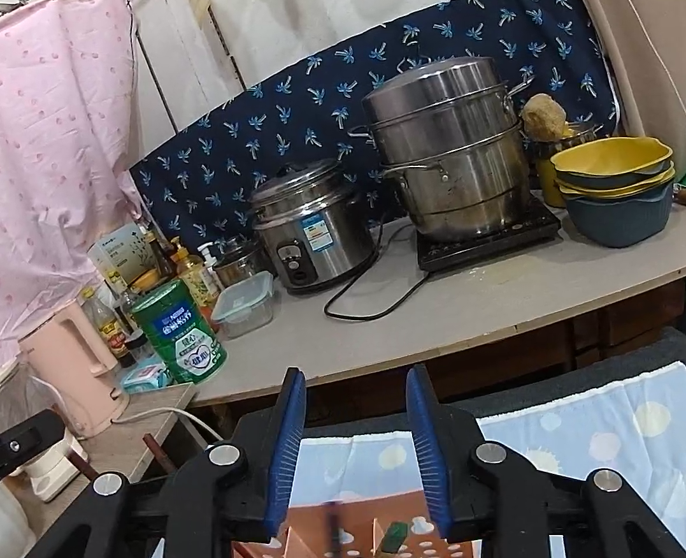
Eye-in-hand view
Depth of pixel (x=602, y=338) from the viewer?

63.0 centimetres.

Say how far pixel (x=306, y=247) is from pixel (x=601, y=74).

82.8 centimetres.

How much distance lies between pixel (x=142, y=176) and pixel (x=602, y=338), point to point?

134.6 centimetres.

Is pixel (x=204, y=148) set back farther from the camera than pixel (x=306, y=247)?

Yep.

what is distance between pixel (x=51, y=269) and pixel (x=204, y=148)

55.8 centimetres.

Can you tell if pixel (x=69, y=176) is closer to the camera than pixel (x=142, y=176)?

Yep.

